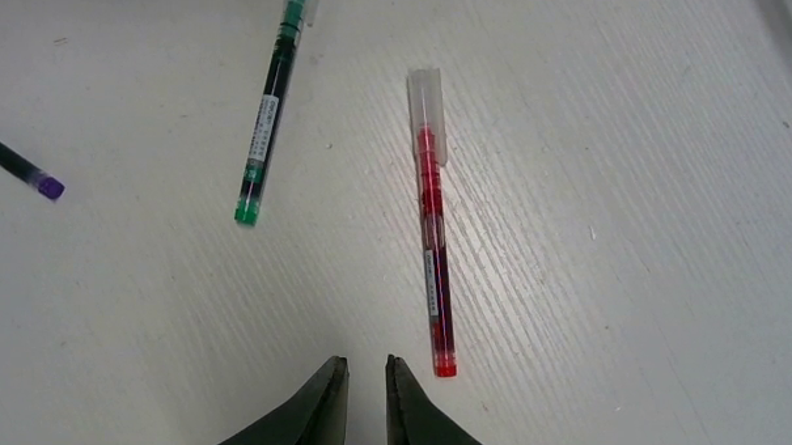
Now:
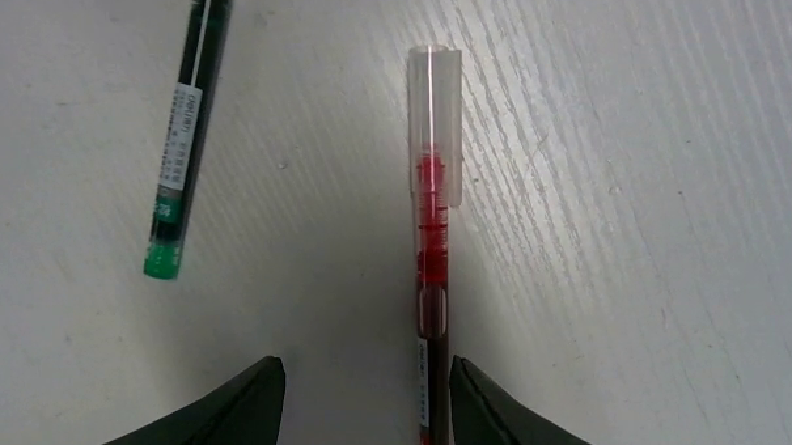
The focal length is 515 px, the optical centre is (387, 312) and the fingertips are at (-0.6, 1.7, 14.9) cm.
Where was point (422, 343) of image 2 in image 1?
[428, 254]
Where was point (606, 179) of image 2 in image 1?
[539, 143]
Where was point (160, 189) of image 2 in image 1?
[249, 161]
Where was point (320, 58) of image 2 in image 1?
[352, 80]
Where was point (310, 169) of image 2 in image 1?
[347, 147]
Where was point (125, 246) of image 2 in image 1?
[218, 207]
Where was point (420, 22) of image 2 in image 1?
[413, 57]
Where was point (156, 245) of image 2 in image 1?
[244, 199]
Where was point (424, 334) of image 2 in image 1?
[430, 247]
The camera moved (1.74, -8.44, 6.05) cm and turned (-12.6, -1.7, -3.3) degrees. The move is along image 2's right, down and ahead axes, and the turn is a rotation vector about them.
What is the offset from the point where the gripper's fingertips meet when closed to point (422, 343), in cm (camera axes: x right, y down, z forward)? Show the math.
In image 1: (428, 254)
Lens distortion: small
Corrected for the turn = (428, 254) rotated by (12.6, 1.7, 3.3) degrees = (453, 137)
Parallax in y = 137 - 343 = -206 px
Pixels from centre = 137 - 312 = -175 px
Depth = (focal length * move down - pixels from centre * move ahead) / parallax = (515 * (-8.44) - (-175) * 6.05) / (-206) = (-4346.6 - (-1058.75)) / (-206) = -3287.85 / (-206) = 16.0 cm
Right of the camera = (x - centre x) * depth / focal length = (422 - 387) * 16.0 / 515 = 1.1 cm
Down from the camera = (y - centre y) * depth / focal length = (343 - 312) * 16.0 / 515 = 1.0 cm
From the fingertips = (right, down, depth) - fingertips = (1.1, 1.0, 16.0) - (-0.6, 1.7, 14.9) = (1.7, -0.7, 1.1) cm
Would closing now pinch that exact spot? maybe
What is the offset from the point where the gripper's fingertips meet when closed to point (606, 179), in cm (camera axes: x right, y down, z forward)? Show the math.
In image 1: (539, 143)
Lens distortion: small
Corrected for the turn = (539, 143) rotated by (12.6, 1.7, 3.3) degrees = (587, 14)
Parallax in y = 14 - 179 = -165 px
Pixels from centre = 14 - 312 = -298 px
Depth = (focal length * move down - pixels from centre * move ahead) / parallax = (515 * (-8.44) - (-298) * 6.05) / (-165) = (-4346.6 - (-1802.9)) / (-165) = -2543.7 / (-165) = 15.4 cm
Right of the camera = (x - centre x) * depth / focal length = (606 - 387) * 15.4 / 515 = 6.5 cm
Down from the camera = (y - centre y) * depth / focal length = (179 - 312) * 15.4 / 515 = -4.0 cm
From the fingertips = (right, down, depth) - fingertips = (6.5, -4.0, 15.4) - (-0.6, 1.7, 14.9) = (7.1, -5.7, 0.5) cm
Would closing now pinch that exact spot? no
